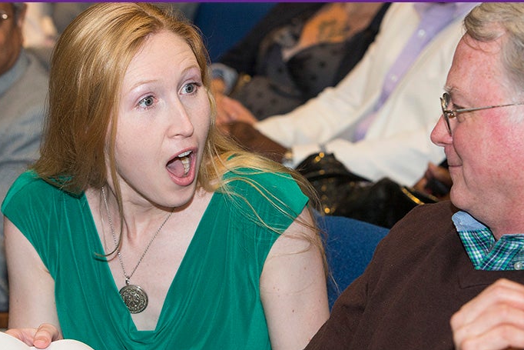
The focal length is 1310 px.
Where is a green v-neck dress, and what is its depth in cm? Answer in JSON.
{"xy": [195, 296], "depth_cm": 157.2}
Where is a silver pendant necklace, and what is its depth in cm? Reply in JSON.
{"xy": [129, 288], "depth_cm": 157.9}
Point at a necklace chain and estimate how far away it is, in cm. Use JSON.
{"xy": [117, 242], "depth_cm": 160.0}
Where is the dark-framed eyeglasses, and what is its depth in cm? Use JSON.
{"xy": [459, 111], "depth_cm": 131.2}
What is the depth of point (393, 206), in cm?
178.0
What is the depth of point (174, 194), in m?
1.523
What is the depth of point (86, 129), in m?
1.514
